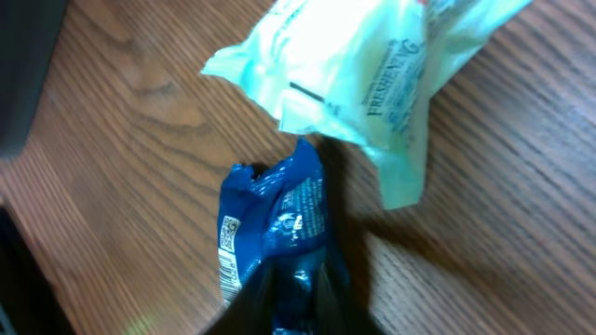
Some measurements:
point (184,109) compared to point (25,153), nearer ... point (184,109)
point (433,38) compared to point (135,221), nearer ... point (433,38)
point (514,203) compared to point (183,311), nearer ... point (514,203)
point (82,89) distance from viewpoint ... 7.5 inches
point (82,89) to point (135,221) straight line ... 3.6 inches
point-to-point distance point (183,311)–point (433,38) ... 6.9 inches
